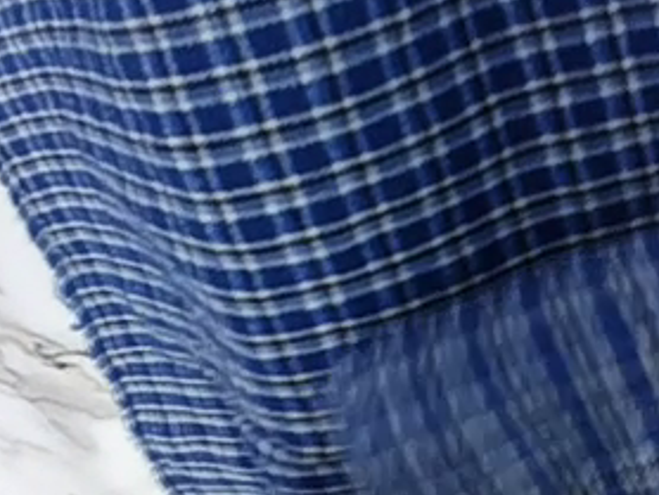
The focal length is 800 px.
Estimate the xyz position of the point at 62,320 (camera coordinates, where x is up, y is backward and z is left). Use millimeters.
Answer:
(-16, -165, 57)

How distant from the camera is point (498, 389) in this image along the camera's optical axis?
3.82 inches

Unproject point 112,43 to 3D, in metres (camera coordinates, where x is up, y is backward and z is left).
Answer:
(0.023, -0.089, 0.026)

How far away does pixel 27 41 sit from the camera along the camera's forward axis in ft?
0.365

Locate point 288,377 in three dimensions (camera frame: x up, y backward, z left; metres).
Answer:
(-0.017, -0.106, 0.006)

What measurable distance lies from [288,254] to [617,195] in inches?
1.68

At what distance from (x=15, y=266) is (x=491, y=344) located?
0.363 feet

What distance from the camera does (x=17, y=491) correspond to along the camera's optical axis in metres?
0.215

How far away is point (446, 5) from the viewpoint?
8.9cm

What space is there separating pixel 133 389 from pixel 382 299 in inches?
2.70

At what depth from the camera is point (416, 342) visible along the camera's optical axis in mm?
100

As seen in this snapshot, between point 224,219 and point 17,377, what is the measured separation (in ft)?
0.378

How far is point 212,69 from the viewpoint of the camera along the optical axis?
8.7 centimetres

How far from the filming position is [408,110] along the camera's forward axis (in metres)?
0.091

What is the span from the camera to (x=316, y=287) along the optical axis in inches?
3.89

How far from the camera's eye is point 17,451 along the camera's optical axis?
0.203 metres

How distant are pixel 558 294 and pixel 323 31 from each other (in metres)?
0.042

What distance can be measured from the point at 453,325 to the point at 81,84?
0.058 metres
